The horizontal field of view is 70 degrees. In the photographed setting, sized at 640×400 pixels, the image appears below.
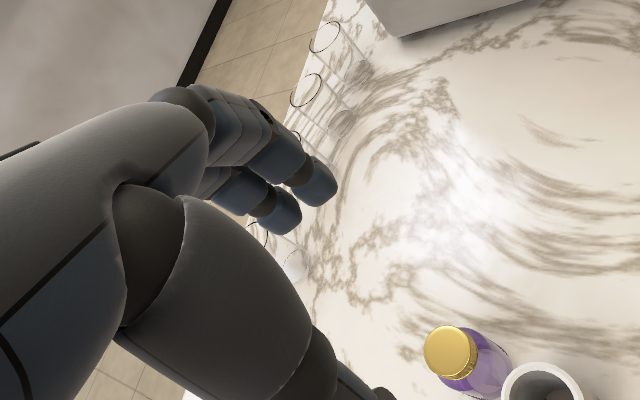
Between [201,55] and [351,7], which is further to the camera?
[201,55]

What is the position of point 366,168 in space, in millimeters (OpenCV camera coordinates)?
(67, -45, 659)

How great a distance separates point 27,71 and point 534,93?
310.9 centimetres

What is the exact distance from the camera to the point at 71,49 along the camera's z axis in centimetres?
298.7

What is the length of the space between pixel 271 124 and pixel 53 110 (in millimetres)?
3258

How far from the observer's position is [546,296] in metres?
0.434

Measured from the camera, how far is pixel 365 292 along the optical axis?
564 millimetres

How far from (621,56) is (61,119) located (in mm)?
3161

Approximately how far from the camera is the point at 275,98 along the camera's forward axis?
277.6 centimetres

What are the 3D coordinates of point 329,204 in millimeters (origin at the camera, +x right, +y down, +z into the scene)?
(14, 7, 673)

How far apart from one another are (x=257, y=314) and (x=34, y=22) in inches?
135.73

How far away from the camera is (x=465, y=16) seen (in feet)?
2.117

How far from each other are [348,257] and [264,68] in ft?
8.652

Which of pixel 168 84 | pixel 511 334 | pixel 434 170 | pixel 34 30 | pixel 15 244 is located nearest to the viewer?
pixel 15 244

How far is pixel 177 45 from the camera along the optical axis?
3.560 metres

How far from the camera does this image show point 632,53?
0.489 meters

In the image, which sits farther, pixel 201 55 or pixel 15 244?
pixel 201 55

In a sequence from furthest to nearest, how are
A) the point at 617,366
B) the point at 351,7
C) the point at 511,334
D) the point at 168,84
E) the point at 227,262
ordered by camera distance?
the point at 168,84
the point at 351,7
the point at 511,334
the point at 617,366
the point at 227,262

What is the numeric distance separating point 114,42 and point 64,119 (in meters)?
0.664

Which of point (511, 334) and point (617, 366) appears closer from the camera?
point (617, 366)

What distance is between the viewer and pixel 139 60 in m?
3.329

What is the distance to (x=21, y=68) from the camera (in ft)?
9.104

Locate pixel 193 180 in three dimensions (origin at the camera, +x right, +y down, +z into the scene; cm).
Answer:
(-2.6, -0.4, 9.5)
